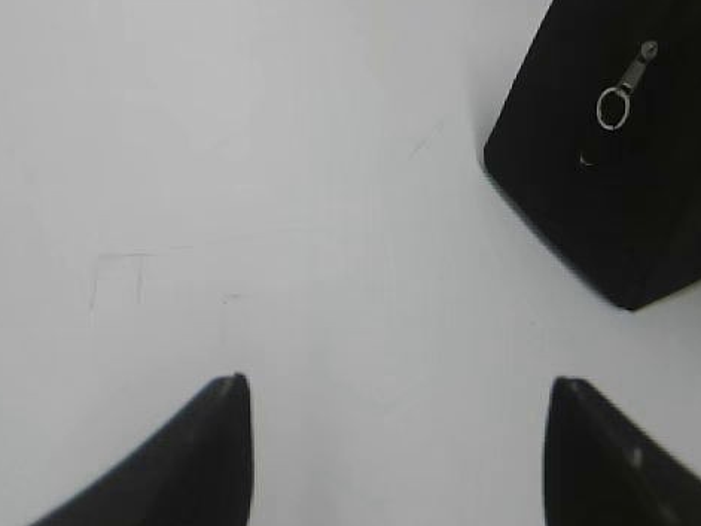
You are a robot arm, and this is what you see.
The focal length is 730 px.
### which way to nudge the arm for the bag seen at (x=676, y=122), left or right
Right.

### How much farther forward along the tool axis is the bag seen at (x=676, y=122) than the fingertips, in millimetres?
Around 251 millimetres.

